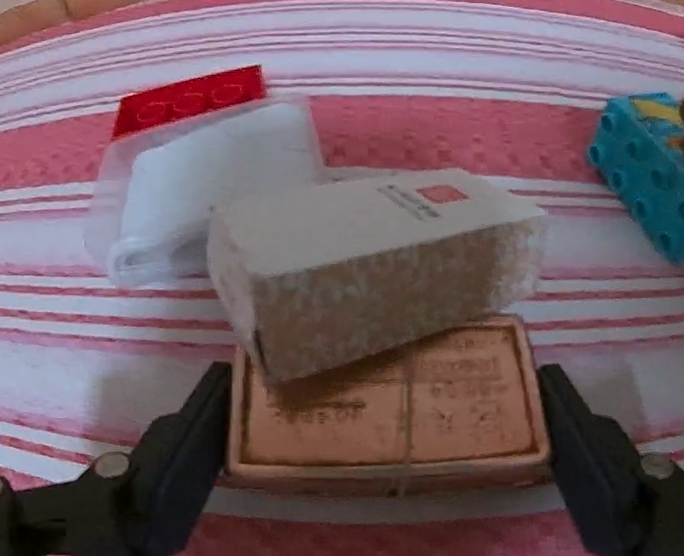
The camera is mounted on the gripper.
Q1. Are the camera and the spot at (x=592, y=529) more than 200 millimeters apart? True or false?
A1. False

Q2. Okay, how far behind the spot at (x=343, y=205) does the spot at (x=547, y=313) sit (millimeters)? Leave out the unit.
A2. 25

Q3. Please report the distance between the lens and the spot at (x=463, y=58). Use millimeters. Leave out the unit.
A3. 224

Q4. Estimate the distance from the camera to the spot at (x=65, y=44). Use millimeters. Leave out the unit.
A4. 272

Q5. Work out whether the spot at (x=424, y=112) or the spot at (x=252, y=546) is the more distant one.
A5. spot at (x=424, y=112)

